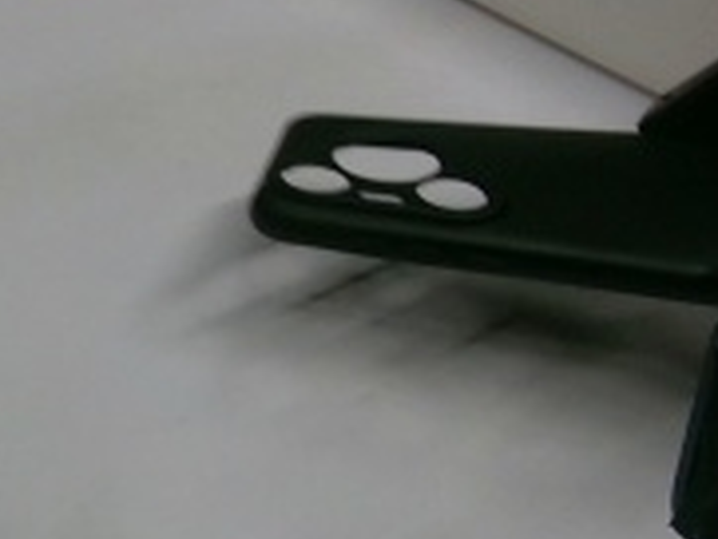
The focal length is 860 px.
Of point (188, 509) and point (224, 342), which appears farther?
point (224, 342)

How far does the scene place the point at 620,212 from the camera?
243 millimetres

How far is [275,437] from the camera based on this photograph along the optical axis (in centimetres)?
22.3

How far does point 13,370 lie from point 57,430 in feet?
0.080

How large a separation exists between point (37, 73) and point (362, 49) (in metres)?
0.152

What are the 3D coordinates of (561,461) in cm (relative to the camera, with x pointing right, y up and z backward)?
(5.1, -5.1, -23.9)

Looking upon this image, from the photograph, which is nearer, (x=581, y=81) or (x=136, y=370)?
(x=136, y=370)

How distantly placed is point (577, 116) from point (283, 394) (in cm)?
22.0

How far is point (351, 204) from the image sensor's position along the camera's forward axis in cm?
23.6

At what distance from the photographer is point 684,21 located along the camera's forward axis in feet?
1.319

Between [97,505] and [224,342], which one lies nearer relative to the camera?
[97,505]

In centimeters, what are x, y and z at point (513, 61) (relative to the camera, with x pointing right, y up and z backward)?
(6.9, 9.7, -43.3)

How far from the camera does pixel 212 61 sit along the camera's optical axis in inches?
15.12

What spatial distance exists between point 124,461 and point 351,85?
8.97 inches

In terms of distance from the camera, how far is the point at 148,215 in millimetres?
287

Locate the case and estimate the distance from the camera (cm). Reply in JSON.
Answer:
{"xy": [545, 200], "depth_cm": 24.5}

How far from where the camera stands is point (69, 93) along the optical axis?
1.118 feet

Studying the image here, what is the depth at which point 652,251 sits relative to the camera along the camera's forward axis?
228 mm
